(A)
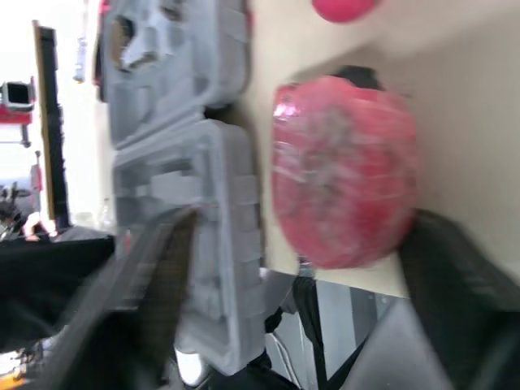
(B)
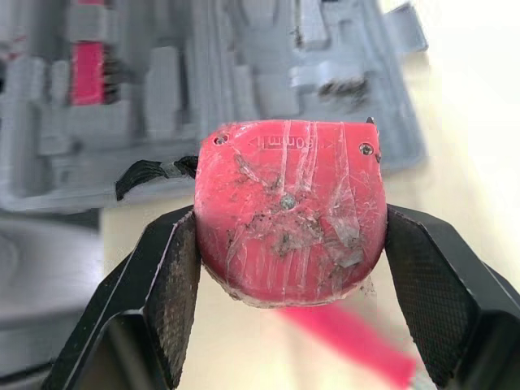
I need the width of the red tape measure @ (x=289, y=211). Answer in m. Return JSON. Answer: {"estimate_m": 0.055}
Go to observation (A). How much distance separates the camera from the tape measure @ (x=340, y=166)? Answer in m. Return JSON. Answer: {"estimate_m": 0.081}
